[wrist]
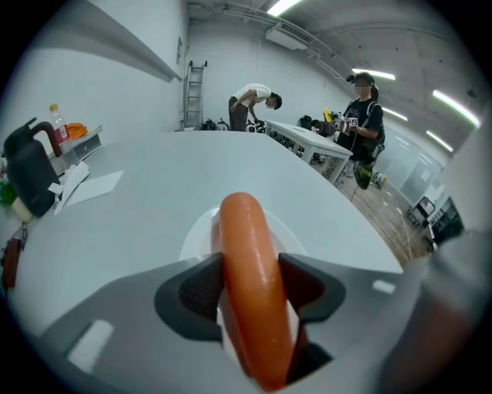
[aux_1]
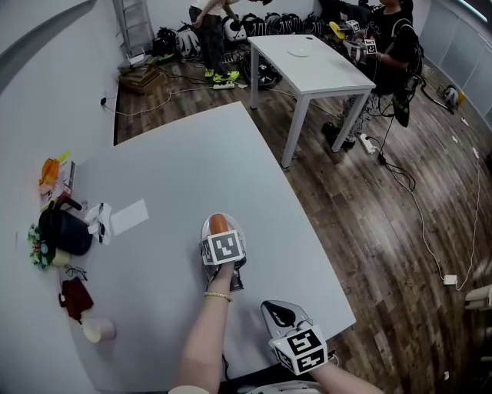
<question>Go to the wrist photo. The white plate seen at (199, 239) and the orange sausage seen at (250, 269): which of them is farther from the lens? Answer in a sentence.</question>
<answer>Of the white plate seen at (199, 239) and the orange sausage seen at (250, 269), the one sitting further away is the white plate.</answer>
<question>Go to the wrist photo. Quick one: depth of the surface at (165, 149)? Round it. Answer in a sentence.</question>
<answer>In camera coordinates, the surface at (165, 149) has a depth of 29 centimetres.</answer>
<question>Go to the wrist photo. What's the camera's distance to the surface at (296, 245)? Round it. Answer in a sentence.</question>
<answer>From where the picture was taken, the surface at (296, 245) is about 12 centimetres away.</answer>
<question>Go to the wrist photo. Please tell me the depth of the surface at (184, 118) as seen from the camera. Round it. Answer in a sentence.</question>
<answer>Looking through the camera, the surface at (184, 118) is about 226 centimetres away.</answer>
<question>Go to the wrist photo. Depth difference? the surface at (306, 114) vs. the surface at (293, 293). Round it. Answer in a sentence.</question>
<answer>Seen from the camera, the surface at (306, 114) lies further off than the surface at (293, 293) by about 312 centimetres.</answer>
